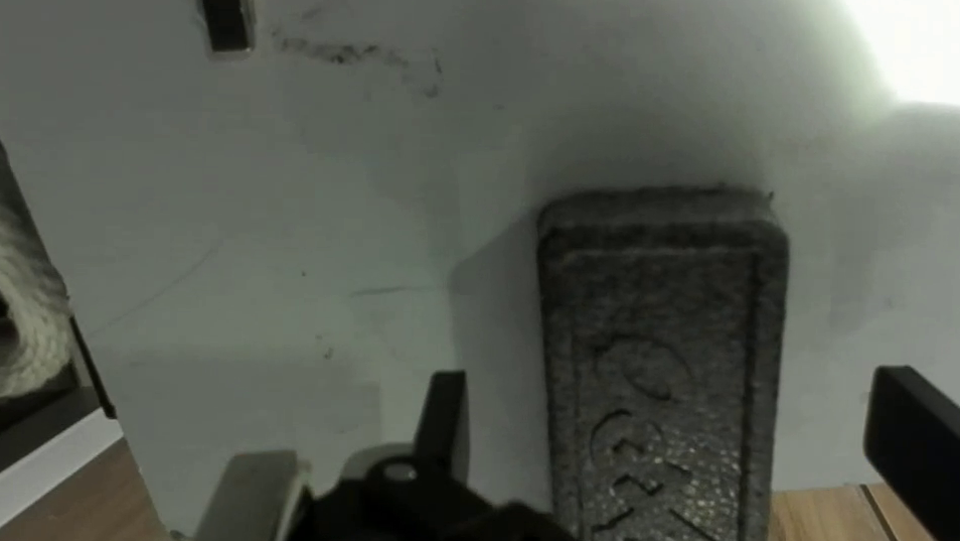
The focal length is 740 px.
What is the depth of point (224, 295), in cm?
19.7
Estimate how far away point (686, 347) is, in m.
0.16
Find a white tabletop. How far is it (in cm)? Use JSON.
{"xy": [379, 188], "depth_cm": 18.1}
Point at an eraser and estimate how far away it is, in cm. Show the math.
Location: (661, 299)
Edges: (545, 380), (778, 369)
Size in pixels = √((778 − 545)² + (380 − 369)²) = 233 px
Physical size ≈ 5.2 cm
Distance = focal length × physical size / size in pixels = 740 × 5.2 / 233 = 16.5 cm
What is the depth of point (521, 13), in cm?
16.2
